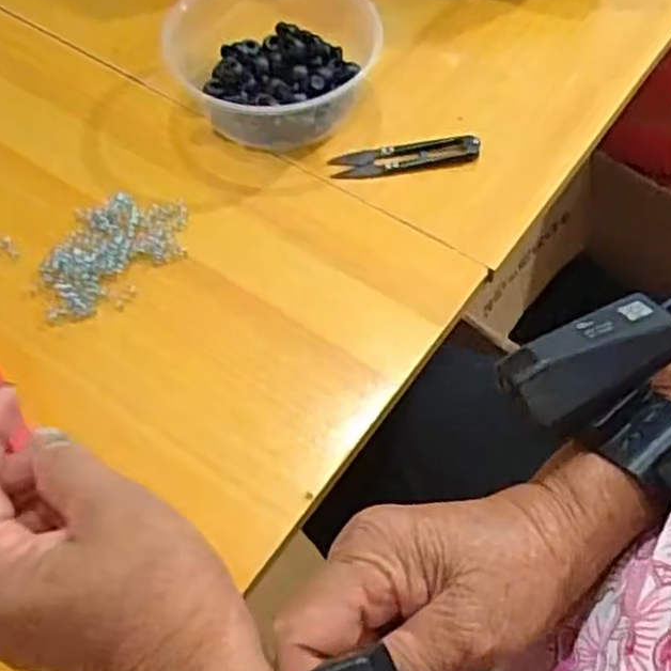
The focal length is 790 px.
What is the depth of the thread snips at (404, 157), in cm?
54.4
